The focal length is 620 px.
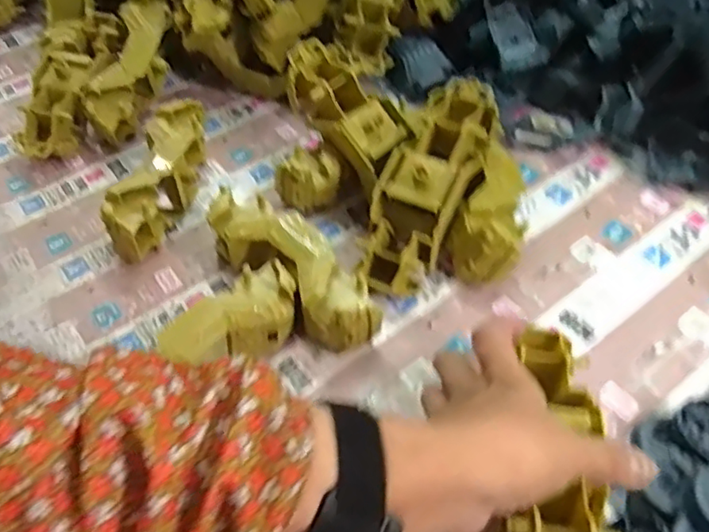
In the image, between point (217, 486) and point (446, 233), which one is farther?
point (446, 233)

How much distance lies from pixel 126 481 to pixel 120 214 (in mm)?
306

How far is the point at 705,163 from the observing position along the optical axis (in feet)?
1.975

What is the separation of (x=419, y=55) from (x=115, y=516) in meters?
0.541

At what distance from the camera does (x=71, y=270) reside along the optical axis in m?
0.496

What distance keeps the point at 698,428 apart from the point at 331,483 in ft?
0.894

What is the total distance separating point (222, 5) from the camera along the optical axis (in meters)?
0.582

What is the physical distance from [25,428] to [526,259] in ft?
1.332

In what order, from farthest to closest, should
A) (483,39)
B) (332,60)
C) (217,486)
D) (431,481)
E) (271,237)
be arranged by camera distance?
(483,39), (332,60), (271,237), (431,481), (217,486)

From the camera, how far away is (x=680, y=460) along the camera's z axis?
15.39 inches

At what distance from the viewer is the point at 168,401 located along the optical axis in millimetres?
242

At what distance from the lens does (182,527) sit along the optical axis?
8.94 inches

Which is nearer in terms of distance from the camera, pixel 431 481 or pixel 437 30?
pixel 431 481

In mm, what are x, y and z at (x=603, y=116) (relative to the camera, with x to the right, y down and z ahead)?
(221, -134, 578)

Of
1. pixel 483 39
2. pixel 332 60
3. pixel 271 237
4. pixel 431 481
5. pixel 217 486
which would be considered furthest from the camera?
pixel 483 39

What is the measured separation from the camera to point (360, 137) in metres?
0.508

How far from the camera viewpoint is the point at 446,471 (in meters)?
0.272

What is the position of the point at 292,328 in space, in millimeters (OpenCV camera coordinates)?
(-46, 46, 449)

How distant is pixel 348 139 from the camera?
0.500m

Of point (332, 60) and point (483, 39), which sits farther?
point (483, 39)

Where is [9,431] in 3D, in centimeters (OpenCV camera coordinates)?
(-12.0, 5.8, 20.5)

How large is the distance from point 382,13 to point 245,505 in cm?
50.9

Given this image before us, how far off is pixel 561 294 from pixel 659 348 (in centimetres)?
7.5
